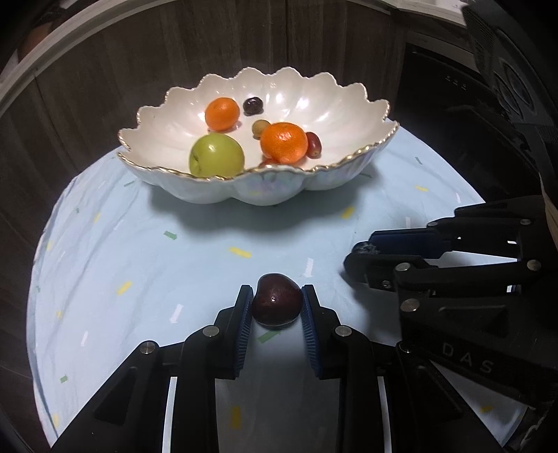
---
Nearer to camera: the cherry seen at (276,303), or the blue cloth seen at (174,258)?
cherry
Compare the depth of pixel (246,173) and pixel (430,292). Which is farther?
pixel (246,173)
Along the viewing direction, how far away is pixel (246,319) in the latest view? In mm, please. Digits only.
92
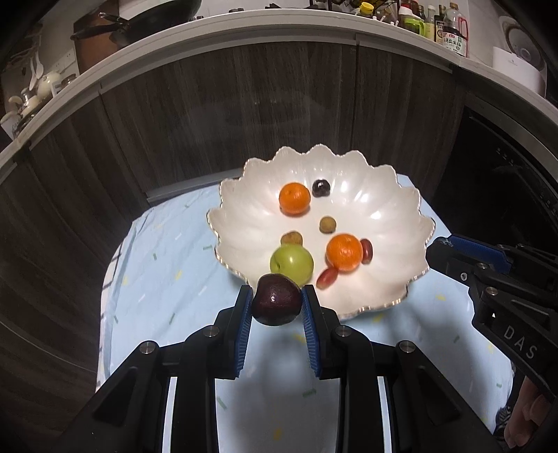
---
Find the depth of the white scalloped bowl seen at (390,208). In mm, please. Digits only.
289
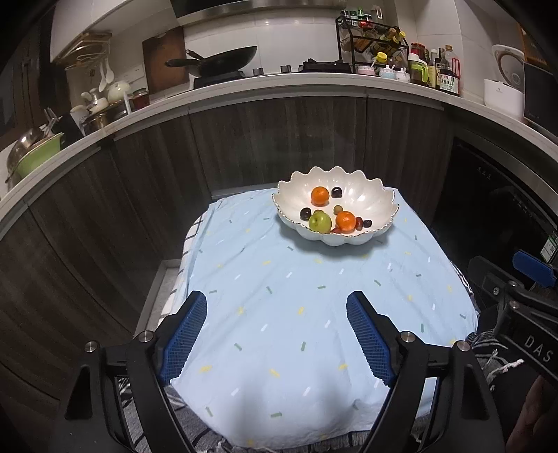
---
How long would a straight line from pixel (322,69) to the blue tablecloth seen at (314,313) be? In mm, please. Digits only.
848
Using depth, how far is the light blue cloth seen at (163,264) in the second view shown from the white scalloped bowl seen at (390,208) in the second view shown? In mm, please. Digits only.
348
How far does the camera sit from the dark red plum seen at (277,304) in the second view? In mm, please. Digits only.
105
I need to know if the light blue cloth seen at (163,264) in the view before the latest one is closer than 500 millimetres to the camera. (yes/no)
yes
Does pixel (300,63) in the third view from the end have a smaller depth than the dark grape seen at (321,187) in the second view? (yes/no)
no
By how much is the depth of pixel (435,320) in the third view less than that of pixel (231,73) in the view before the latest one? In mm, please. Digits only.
79
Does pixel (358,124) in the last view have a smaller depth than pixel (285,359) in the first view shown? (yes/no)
no
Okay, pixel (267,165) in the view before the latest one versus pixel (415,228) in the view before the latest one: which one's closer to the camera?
pixel (415,228) in the view before the latest one
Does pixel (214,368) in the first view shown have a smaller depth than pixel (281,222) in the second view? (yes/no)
yes
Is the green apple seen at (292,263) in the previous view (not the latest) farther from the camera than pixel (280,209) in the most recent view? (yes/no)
no
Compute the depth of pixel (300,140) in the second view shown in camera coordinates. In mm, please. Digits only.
492
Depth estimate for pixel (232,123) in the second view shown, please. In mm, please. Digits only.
427
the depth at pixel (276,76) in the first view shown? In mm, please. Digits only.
262
